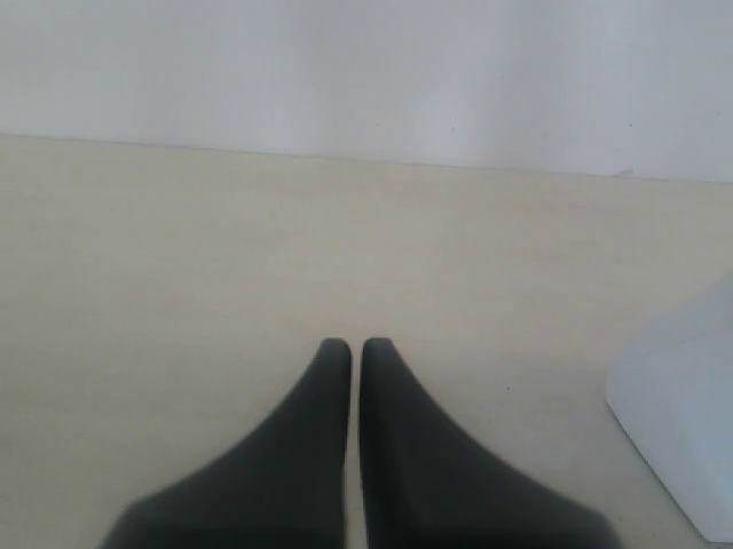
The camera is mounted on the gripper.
From the camera's viewpoint, the farther of the point at [103, 428] and the point at [462, 315] is the point at [462, 315].
From the camera's viewpoint, the farther of the point at [463, 329] and the point at [675, 498] is the point at [463, 329].
From the camera's viewpoint, the farther of the point at [585, 360] and the point at [304, 124] is the point at [304, 124].
The range from the camera to the point at [678, 223] is 0.62 meters.
The vector from the point at [462, 315] to the point at [678, 223] has a length of 0.33 meters.
